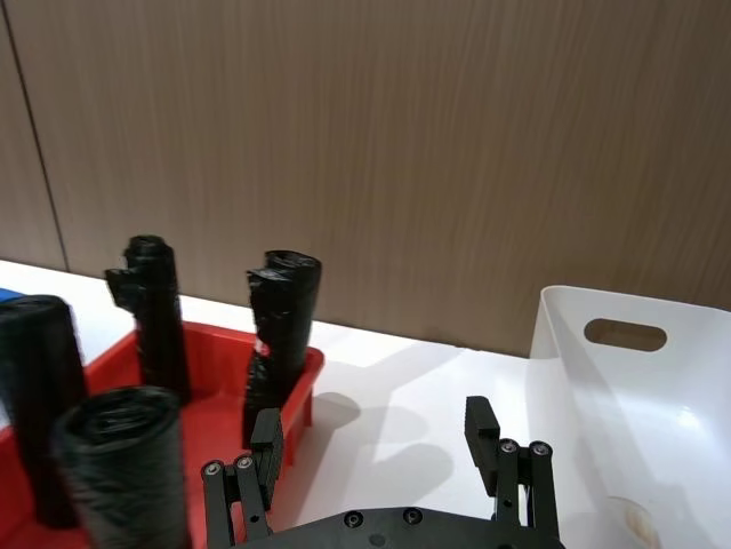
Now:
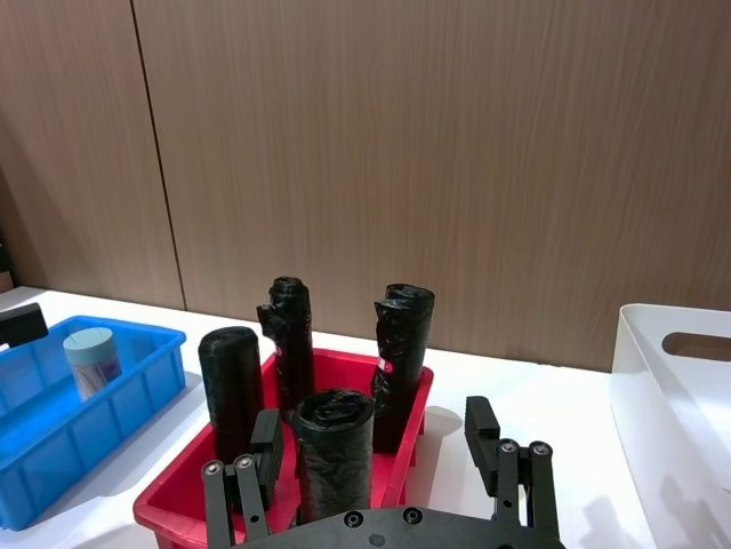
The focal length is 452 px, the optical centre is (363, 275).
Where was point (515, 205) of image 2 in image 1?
[437, 167]
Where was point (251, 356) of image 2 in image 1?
[61, 334]
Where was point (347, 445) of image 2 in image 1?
[126, 470]
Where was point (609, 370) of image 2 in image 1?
[527, 355]
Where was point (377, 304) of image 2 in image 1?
[250, 274]
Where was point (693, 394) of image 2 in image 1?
[611, 384]
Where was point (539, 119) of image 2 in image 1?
[467, 66]
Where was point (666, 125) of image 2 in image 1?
[605, 83]
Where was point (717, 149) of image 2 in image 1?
[657, 115]
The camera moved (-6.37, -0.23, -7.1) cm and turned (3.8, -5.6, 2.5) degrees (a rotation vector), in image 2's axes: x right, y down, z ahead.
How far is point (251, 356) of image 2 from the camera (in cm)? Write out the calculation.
Match in image 1: (61, 334)
Lens distortion: small
With the camera's turn undone = (61, 334) rotated by (-3.8, 5.6, -2.5) degrees = (121, 372)
Parallax in x = 121 - 251 = -130 px
Pixels from centre = 121 - 363 = -242 px
Depth = (focal length * move right - pixels from centre * move ahead) / parallax = (452 * (-6.37) - (-242) * (-7.1)) / (-130) = (-2879.24 - 1718.2) / (-130) = -4597.44 / (-130) = 35.4 cm
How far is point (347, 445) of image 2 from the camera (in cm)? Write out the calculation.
Match in image 1: (126, 470)
Lens distortion: small
With the camera's turn undone = (126, 470) rotated by (-3.8, 5.6, -2.5) degrees = (182, 506)
Parallax in x = 182 - 347 = -165 px
Pixels from centre = 182 - 363 = -181 px
Depth = (focal length * move right - pixels from centre * move ahead) / parallax = (452 * (-6.37) - (-181) * (-7.1)) / (-165) = (-2879.24 - 1285.1) / (-165) = -4164.34 / (-165) = 25.2 cm
